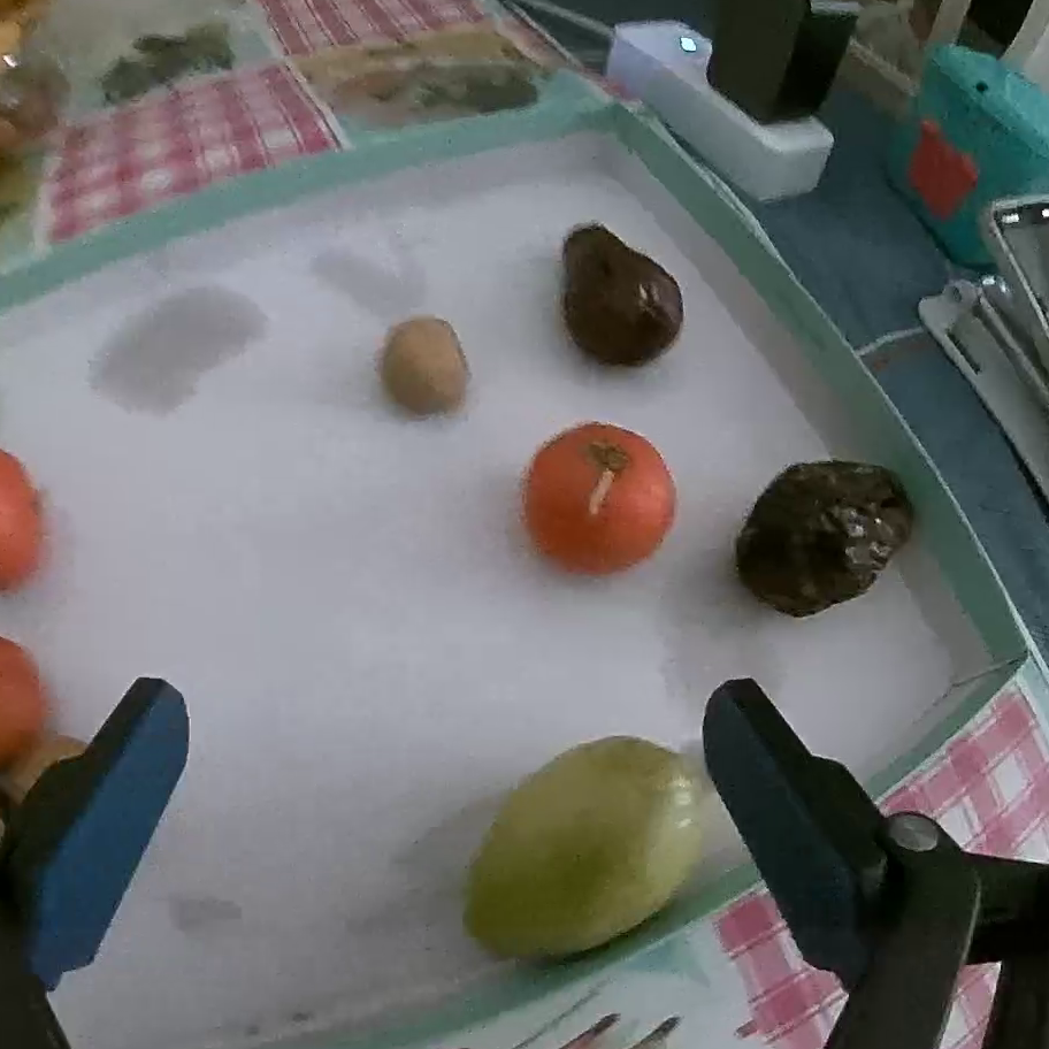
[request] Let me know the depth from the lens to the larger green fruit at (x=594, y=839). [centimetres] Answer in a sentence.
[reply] The camera sees the larger green fruit at (x=594, y=839) at a depth of 11.4 centimetres.
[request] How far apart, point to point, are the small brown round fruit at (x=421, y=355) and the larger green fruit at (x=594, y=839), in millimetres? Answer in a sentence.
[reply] Taking depth into account, the small brown round fruit at (x=421, y=355) and the larger green fruit at (x=594, y=839) are 124 millimetres apart.
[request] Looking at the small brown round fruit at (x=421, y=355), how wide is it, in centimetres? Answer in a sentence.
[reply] A grasp on the small brown round fruit at (x=421, y=355) requires a jaw opening of about 2.3 centimetres.
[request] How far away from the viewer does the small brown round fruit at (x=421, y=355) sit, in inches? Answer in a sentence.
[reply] In camera coordinates, the small brown round fruit at (x=421, y=355) has a depth of 7.2 inches.
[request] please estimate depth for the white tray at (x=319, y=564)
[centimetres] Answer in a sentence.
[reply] The distance between the lens and the white tray at (x=319, y=564) is 17.6 centimetres.
